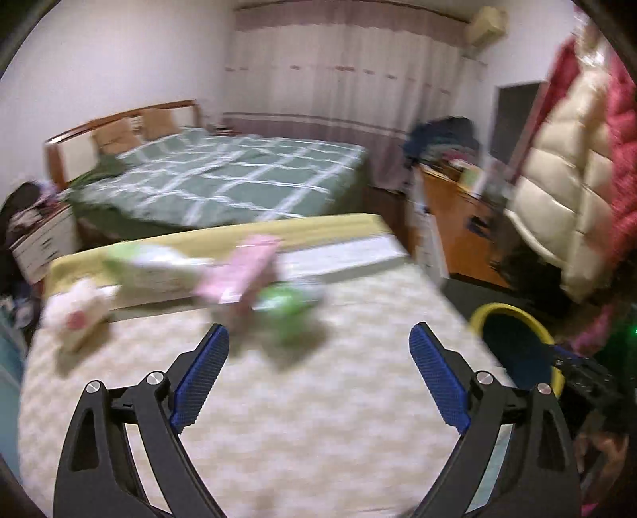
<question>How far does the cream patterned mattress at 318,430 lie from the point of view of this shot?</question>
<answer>about 17.4 cm</answer>
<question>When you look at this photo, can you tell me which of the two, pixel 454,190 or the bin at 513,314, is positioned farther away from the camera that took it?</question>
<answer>pixel 454,190</answer>
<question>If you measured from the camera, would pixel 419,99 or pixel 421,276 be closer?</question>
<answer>pixel 421,276</answer>
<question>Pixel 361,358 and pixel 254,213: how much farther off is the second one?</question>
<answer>about 56.6 cm</answer>
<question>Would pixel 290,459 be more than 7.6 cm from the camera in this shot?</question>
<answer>yes</answer>
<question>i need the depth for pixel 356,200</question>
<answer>about 167.7 cm</answer>
